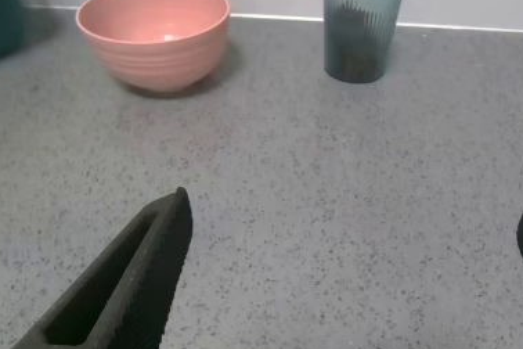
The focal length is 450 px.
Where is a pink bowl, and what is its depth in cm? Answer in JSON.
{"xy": [151, 25], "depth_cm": 50.4}
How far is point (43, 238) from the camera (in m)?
0.34
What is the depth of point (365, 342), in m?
0.29
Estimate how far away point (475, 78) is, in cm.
52.4
